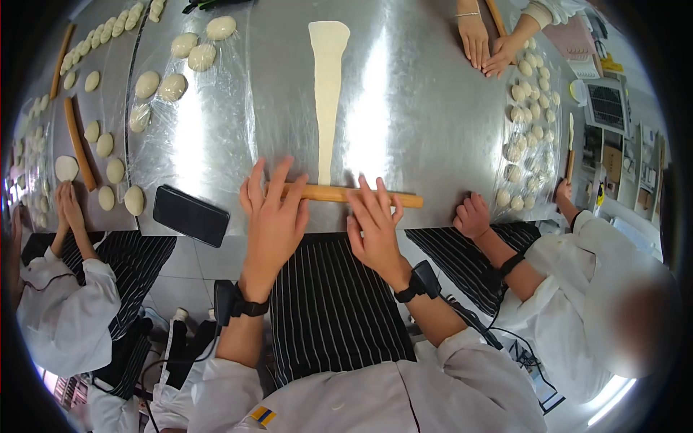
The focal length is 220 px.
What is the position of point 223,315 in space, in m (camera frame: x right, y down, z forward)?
(-0.174, 0.144, 0.274)

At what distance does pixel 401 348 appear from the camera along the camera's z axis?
1.523 feet

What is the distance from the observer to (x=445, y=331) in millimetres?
366

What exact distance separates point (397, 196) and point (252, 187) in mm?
254

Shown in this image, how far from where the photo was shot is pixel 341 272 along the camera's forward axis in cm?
67.9

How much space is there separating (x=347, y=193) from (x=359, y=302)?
1.134ft

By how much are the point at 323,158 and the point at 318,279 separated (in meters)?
0.408

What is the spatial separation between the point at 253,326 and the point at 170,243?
764mm

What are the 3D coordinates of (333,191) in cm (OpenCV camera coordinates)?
(-1.1, -4.7, 37.9)

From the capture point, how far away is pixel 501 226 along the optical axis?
0.663m

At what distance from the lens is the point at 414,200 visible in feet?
1.360

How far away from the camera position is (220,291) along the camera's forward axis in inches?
10.90

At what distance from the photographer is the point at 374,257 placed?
38.0 cm

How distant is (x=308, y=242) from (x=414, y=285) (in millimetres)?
516

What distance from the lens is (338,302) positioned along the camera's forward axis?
575 mm

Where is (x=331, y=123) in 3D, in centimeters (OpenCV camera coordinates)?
(-1.5, -16.3, 35.3)

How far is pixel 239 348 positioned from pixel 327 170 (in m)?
0.352

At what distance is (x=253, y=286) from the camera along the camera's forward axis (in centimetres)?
31.2
